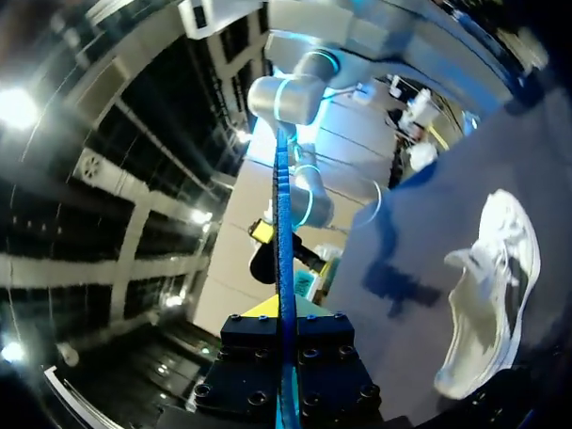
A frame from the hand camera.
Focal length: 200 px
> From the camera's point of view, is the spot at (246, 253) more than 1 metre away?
yep
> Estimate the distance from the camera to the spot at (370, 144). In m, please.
approx. 2.43 metres
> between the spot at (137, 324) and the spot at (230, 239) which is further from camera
the spot at (137, 324)
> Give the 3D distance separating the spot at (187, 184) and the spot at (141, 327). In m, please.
approx. 5.89 metres
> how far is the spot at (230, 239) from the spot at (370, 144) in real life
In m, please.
approx. 2.23 metres
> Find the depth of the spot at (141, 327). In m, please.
approx. 5.24 metres
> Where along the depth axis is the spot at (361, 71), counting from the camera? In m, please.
approx. 0.50 metres
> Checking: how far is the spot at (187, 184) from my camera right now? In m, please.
approx. 5.98 metres
